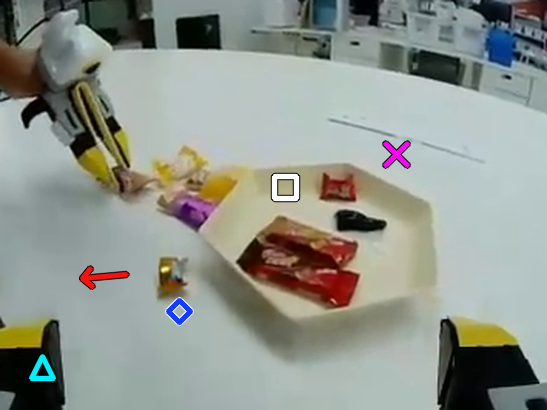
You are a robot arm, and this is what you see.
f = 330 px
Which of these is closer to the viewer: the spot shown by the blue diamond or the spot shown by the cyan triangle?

The spot shown by the cyan triangle, by the look of it.

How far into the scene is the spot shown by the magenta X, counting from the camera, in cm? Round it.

It's about 47 centimeters away.

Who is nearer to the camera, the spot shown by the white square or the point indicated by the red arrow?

The point indicated by the red arrow is closest.

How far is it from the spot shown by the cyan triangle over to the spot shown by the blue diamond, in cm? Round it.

That's roughly 18 centimeters.

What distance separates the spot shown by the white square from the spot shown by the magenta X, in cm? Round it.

That's roughly 21 centimeters.

